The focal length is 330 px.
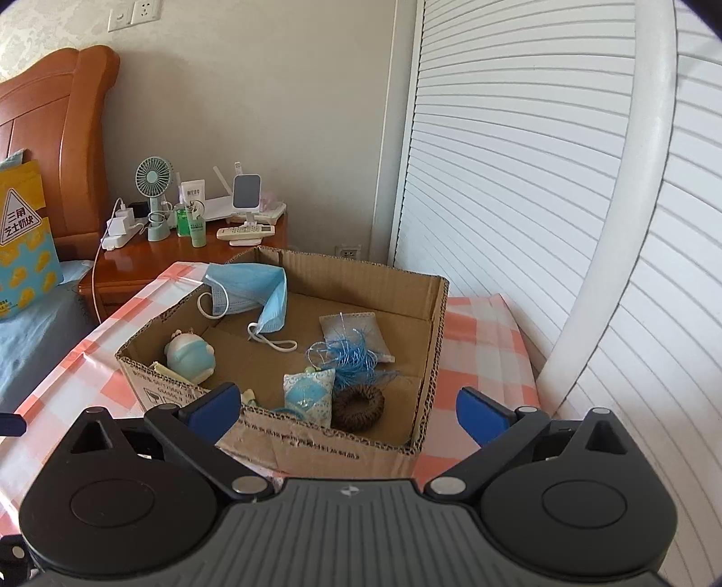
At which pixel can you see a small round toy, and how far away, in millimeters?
(190, 355), 277 millimeters

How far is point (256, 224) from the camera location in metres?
0.794

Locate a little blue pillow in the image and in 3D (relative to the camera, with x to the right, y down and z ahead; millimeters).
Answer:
(309, 393), at (-32, 69, 272)

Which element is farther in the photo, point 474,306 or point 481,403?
point 474,306

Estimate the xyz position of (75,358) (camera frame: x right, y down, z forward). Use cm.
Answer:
(-35.3, 6.2, 32.4)

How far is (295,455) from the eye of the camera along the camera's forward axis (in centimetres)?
22.1

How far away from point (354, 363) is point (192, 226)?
0.568 meters

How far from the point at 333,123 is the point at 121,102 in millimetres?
661

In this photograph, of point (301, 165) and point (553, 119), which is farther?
point (301, 165)

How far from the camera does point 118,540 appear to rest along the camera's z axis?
0.033 m

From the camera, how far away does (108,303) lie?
602mm

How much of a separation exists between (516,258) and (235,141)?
80.9 cm

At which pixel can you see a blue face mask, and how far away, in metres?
(253, 289), 0.382 metres

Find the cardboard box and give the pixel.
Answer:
(424, 361)

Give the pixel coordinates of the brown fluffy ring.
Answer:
(359, 407)

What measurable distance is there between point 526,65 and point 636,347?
417 millimetres

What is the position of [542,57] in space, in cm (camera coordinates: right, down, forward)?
(27.0, -35.2, 31.0)

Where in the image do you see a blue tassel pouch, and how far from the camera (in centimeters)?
[352,343], 33.7 centimeters

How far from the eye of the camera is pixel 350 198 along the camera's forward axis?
1008 millimetres

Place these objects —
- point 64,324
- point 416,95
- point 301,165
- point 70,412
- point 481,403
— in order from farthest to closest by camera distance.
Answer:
1. point 301,165
2. point 416,95
3. point 64,324
4. point 70,412
5. point 481,403

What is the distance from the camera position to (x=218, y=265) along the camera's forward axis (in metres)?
0.346

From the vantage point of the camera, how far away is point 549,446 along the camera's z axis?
0.073 metres

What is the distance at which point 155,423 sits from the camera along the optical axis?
0.072 meters
